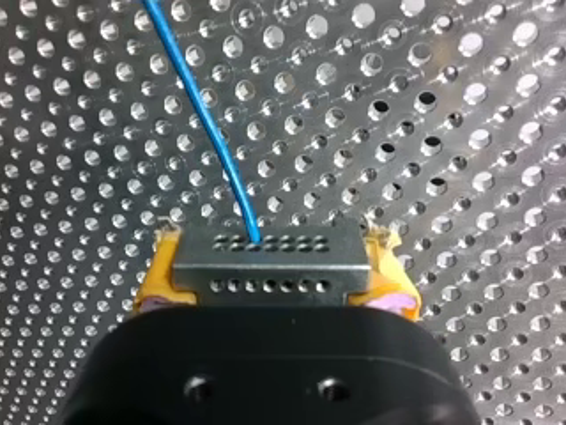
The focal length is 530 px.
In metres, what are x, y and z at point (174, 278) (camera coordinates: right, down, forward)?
(-0.024, 0.015, 0.118)

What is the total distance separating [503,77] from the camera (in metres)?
0.220

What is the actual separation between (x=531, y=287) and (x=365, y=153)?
0.344ft

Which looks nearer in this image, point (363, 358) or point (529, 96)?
point (363, 358)

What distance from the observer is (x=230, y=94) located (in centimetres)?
25.5

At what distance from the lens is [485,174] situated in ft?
0.796

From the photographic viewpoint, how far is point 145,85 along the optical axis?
0.875 feet

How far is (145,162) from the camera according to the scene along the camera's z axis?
28.7cm

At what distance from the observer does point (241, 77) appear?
24.9 cm

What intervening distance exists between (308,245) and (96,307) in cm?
26.9

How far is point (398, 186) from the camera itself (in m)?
0.255

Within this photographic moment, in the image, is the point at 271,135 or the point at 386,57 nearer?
the point at 386,57

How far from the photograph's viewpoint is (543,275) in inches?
10.12

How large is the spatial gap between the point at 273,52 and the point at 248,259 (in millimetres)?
147

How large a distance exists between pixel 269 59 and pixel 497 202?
12.3 centimetres

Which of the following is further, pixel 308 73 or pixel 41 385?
pixel 41 385

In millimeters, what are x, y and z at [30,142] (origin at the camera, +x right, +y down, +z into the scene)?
(-144, -40, 301)

